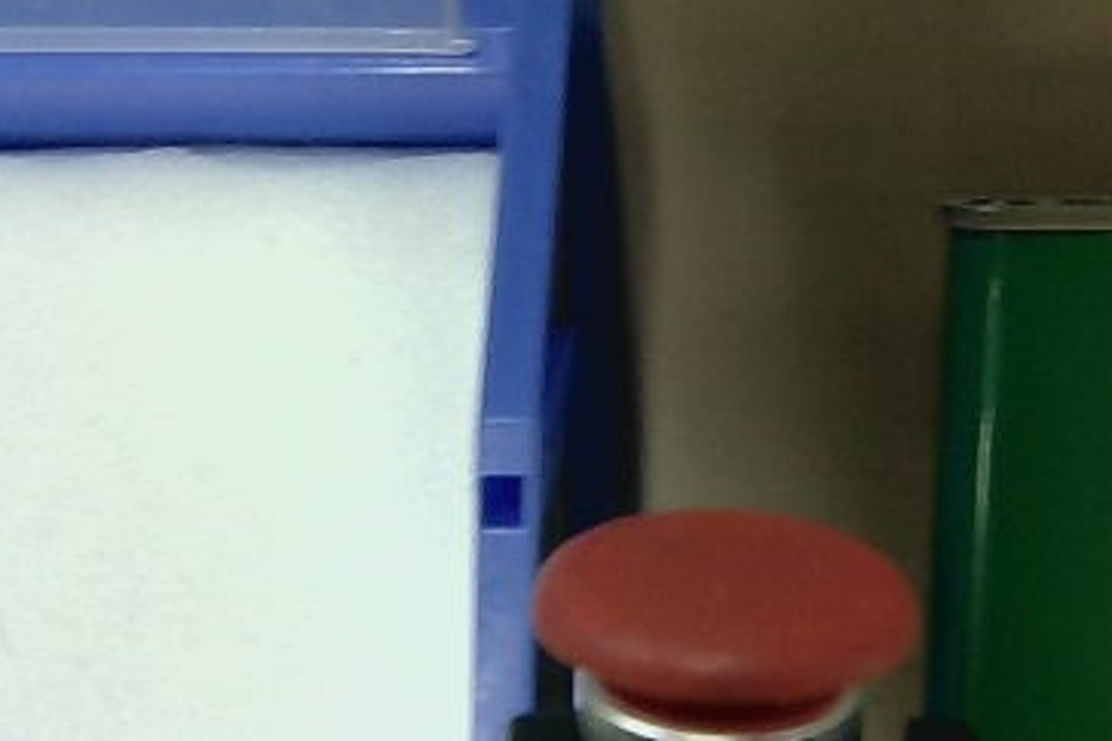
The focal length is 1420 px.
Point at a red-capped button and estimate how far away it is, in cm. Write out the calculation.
Location: (721, 620)
Edge pixels: (537, 618), (917, 618)
Size in the image = 917 - 537 = 380 px
Real size: about 3.7 cm
Depth = focal length * real size / size in the image = 1420 * 3.7 / 380 = 13.8 cm
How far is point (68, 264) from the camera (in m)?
0.37
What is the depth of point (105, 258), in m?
0.36
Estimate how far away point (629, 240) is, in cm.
39.8
